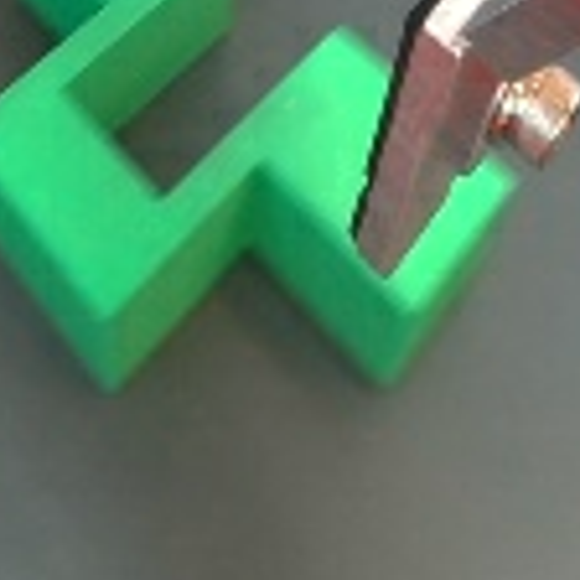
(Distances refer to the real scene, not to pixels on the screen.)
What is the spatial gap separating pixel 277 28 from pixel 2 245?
11.2 centimetres

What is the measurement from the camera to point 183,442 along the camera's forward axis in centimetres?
21.3

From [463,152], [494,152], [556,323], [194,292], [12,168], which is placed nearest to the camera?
[463,152]

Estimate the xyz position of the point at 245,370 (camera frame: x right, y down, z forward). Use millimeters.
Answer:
(-12, 16, 224)

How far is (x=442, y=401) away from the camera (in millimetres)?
231

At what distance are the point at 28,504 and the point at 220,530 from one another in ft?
0.158

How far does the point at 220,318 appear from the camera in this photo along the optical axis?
0.753 feet

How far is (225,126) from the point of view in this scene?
0.258 m

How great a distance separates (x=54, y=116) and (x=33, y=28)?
0.065 m

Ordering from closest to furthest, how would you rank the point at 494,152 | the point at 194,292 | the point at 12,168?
the point at 12,168, the point at 194,292, the point at 494,152

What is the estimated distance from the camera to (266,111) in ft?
0.734

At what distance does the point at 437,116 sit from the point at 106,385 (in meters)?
0.124

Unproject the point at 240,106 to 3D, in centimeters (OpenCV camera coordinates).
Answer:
(-1.6, -4.5, 26.2)

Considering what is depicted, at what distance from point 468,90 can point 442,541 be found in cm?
11.9

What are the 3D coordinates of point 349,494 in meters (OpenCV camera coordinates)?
(0.014, 0.039, 0.215)

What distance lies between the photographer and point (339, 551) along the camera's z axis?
209mm

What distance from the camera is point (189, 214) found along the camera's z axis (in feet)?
0.676

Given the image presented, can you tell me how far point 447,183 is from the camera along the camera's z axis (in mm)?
133

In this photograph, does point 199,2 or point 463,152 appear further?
point 199,2

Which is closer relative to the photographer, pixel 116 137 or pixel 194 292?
pixel 194 292

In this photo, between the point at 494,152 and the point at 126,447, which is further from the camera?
the point at 494,152

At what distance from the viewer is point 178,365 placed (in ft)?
0.728

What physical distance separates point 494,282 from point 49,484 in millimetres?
134
